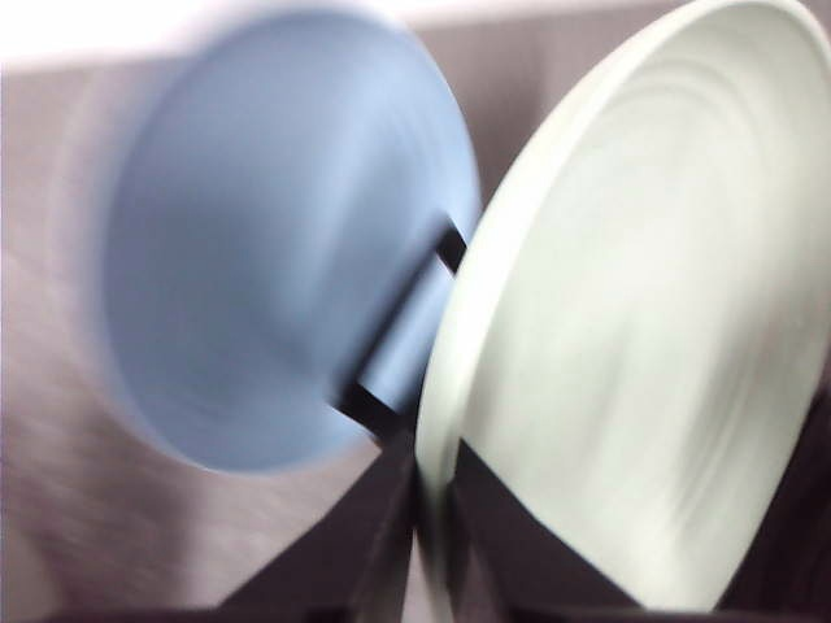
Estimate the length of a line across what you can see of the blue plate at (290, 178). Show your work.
Real span ≈ 19.8 cm
Opposite edges: (159, 446), (390, 24)
Span in the image = √((390 - 159)² + (446 - 24)²) = 481 px
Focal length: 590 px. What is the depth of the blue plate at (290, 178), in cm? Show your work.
Depth = focal length · real span / span in the image = 590 · 19.8 / 481 = 24.3 cm
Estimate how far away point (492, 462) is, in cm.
14.0
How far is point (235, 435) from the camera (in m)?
0.270
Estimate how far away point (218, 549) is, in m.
0.342
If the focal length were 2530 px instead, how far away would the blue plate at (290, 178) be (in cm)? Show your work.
Depth = focal length · real span / span in the image = 2530 · 19.8 / 481 = 104.1 cm
